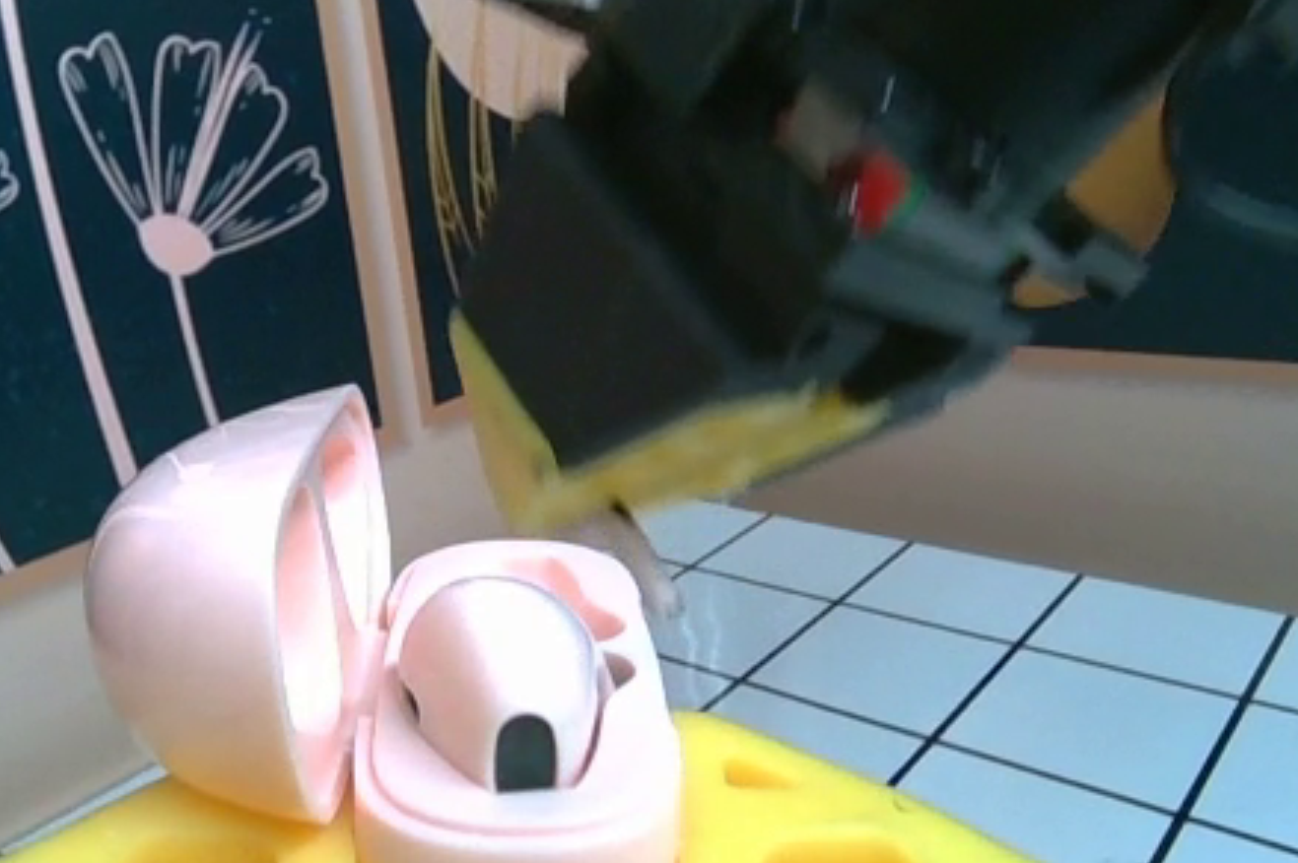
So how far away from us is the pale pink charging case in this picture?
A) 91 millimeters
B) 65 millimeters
B
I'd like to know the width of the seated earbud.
14 millimeters
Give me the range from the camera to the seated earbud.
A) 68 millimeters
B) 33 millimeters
A
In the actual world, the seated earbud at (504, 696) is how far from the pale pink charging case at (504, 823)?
7 millimeters
